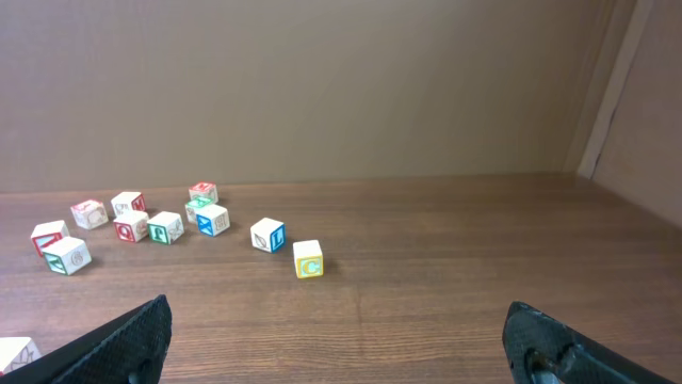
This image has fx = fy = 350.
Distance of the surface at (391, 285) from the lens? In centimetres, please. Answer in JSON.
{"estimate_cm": 38.1}
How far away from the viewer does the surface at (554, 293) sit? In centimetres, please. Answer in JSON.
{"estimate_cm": 36.7}
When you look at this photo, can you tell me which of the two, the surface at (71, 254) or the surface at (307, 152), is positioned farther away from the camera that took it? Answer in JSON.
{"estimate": "surface at (307, 152)"}
